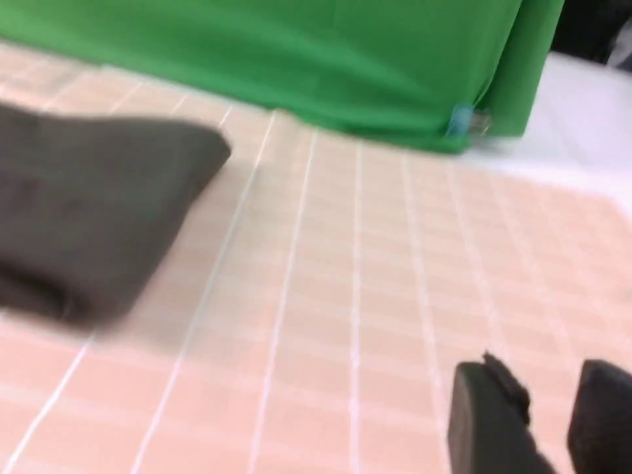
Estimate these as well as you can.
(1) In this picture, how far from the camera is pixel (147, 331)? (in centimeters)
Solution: approximately 32.8 cm
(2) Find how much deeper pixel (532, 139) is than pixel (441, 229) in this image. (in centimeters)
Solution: approximately 29.0 cm
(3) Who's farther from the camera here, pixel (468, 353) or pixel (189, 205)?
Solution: pixel (189, 205)
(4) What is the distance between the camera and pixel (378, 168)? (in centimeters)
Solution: approximately 59.7 cm
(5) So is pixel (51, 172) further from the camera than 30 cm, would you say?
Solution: yes
